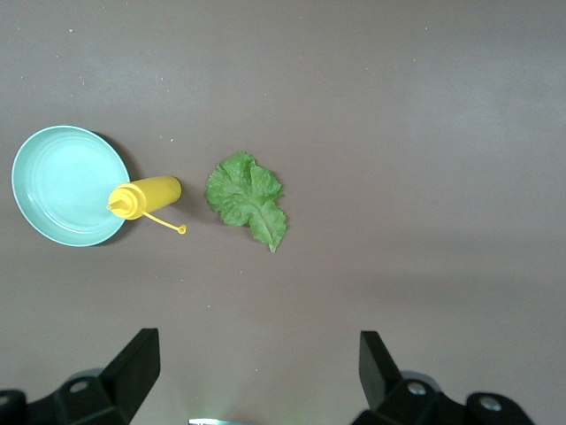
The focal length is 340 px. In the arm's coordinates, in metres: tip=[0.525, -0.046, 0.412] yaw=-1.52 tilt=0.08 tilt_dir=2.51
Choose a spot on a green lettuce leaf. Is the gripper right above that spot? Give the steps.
Green lettuce leaf: pixel (242, 189)
Going straight down, the gripper lands at: (288, 206)
Gap right in the image ≈ -0.073 m
Gap up in the image ≈ 0.030 m
Image right, in the arm's axes = (cos(yaw), sin(yaw)) = (cos(-1.52), sin(-1.52)) = (0.051, -0.999)
Image up, in the arm's axes = (-sin(yaw), cos(yaw)) = (0.999, 0.051)
Move = gap right * image right + gap up * image up = -0.073 * (0.051, -0.999) + 0.030 * (0.999, 0.051) = (0.026, 0.074) m
New position = tip + move = (0.525, -0.046) + (0.026, 0.074) = (0.551, 0.028) m
Length of the move = sqrt(0.026^2 + 0.074^2) = 0.078 m
Lined up (within 0.02 m)? 0.078 >= 0.02, so no
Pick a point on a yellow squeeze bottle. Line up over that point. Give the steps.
Yellow squeeze bottle: pixel (138, 198)
Going straight down, the gripper lands at: (288, 206)
Gap right in the image ≈ -0.187 m
Gap up in the image ≈ 0.033 m
Image right, in the arm's axes = (cos(yaw), sin(yaw)) = (cos(-1.52), sin(-1.52)) = (0.051, -0.999)
Image up, in the arm's axes = (-sin(yaw), cos(yaw)) = (0.999, 0.051)
Move = gap right * image right + gap up * image up = -0.187 * (0.051, -0.999) + 0.033 * (0.999, 0.051) = (0.023, 0.188) m
New position = tip + move = (0.525, -0.046) + (0.023, 0.188) = (0.548, 0.142) m
Length of the move = sqrt(0.023^2 + 0.188^2) = 0.189 m
Lined up to begin with (within 0.02 m)? 0.189 >= 0.02, so no
